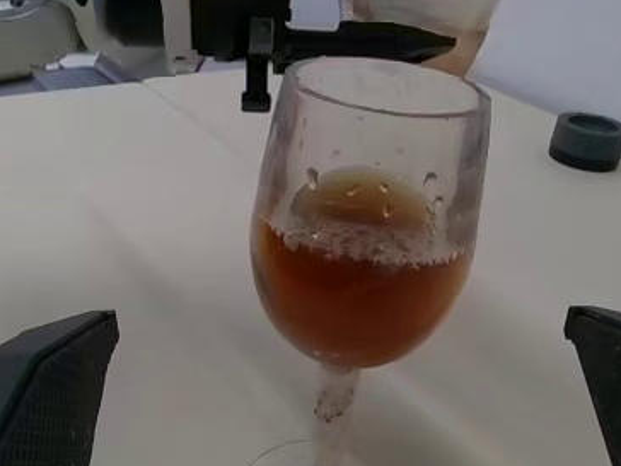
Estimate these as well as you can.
Query: Is the spot at pixel column 292, row 340 nearer to the point the photo was taken from than the spot at pixel column 396, row 458? Yes or no?
Result: Yes
Query: Could you tell me how far apart the spot at pixel column 391, row 64 and the spot at pixel column 106, row 234 really are? No need to be exact.
Result: 27cm
Query: Quick one: depth of the spot at pixel column 270, row 386? No need to be exact.
Result: 32cm
